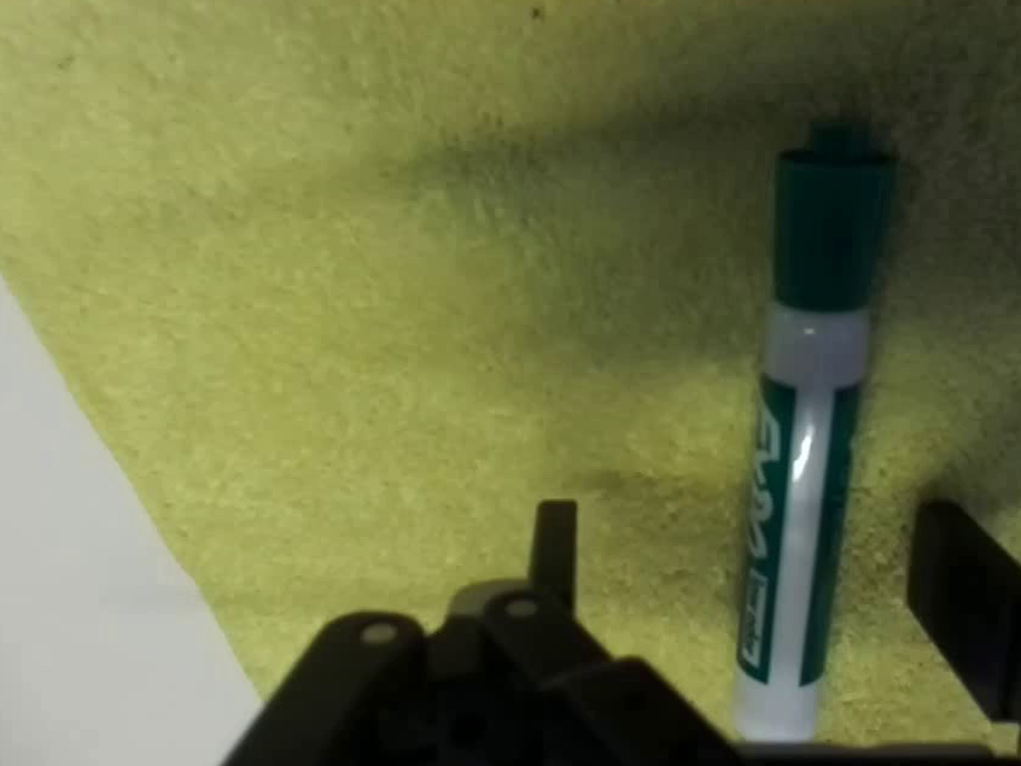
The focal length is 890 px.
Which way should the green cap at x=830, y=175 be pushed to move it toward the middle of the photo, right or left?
left
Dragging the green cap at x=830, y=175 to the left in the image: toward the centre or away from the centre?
toward the centre
